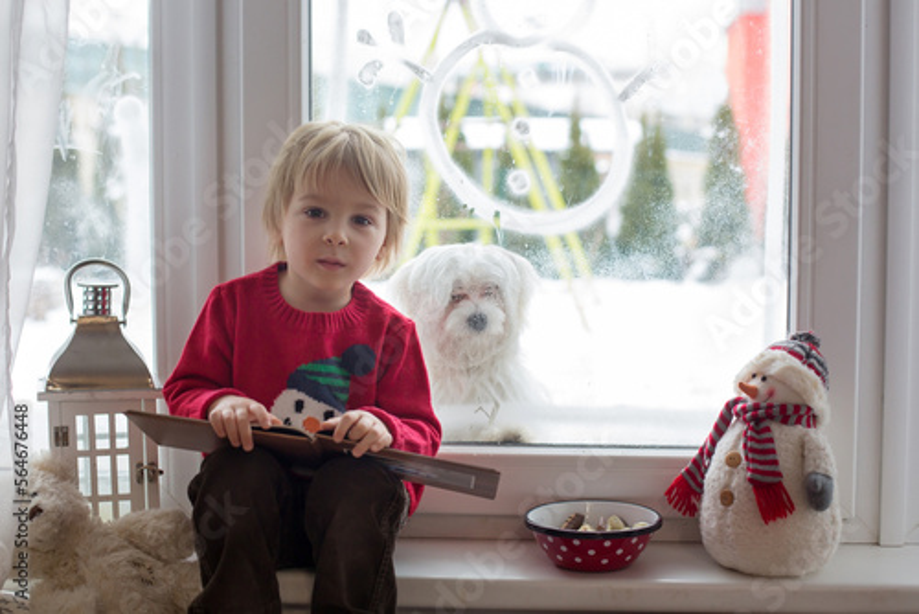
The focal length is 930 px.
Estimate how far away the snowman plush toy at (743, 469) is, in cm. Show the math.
Edges: (793, 334), (793, 578)
True size ≈ 28.3 cm
Size in the image = 578 - 334 = 244 px
Distance = focal length × true size / size in the image = 930 × 28.3 / 244 = 107.9 cm
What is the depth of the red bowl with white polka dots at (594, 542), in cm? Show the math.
Edges: (524, 523), (662, 523)
True size ≈ 16.1 cm
Size in the image = 662 - 524 = 138 px
Distance = focal length × true size / size in the image = 930 × 16.1 / 138 = 108.5 cm
